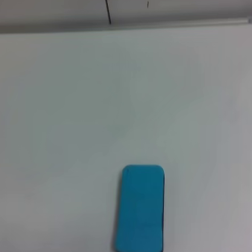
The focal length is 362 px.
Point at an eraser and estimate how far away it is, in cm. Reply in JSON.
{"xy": [140, 216], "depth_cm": 42.3}
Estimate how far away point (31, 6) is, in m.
0.667
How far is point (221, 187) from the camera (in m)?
0.441
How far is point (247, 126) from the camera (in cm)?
49.6
